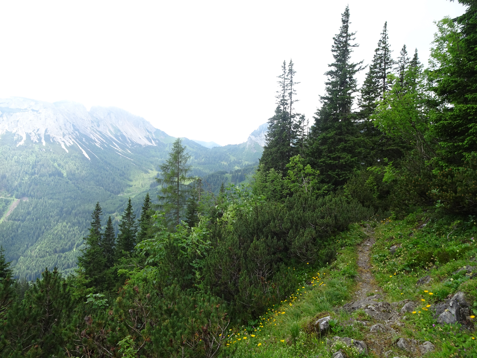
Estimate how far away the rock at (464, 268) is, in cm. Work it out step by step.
Opposite edges: (452, 273), (475, 269)
Actual size ≈ 31.2 cm
Size in the image = √((475 − 452)² + (273 − 269)²) = 23 px
Focal length ≈ 330 px
Distance = focal length × actual size / size in the image = 330 × 31.2 / 23 = 447.7 cm
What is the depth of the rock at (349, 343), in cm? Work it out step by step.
Opposite edges: (327, 340), (368, 351)
Actual size ≈ 35.0 cm
Size in the image = √((368 − 327)² + (351 − 340)²) = 42 px
Distance = focal length × actual size / size in the image = 330 × 35.0 / 42 = 275.0 cm
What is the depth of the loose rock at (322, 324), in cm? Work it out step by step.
Opposite edges: (322, 317), (322, 334)
Actual size ≈ 16.7 cm
Size in the image = 334 − 317 = 17 px
Distance = focal length × actual size / size in the image = 330 × 16.7 / 17 = 324.2 cm
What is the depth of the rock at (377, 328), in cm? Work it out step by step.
Opposite edges: (369, 328), (388, 328)
Actual size ≈ 17.2 cm
Size in the image = 388 − 369 = 19 px
Distance = focal length × actual size / size in the image = 330 × 17.2 / 19 = 298.7 cm
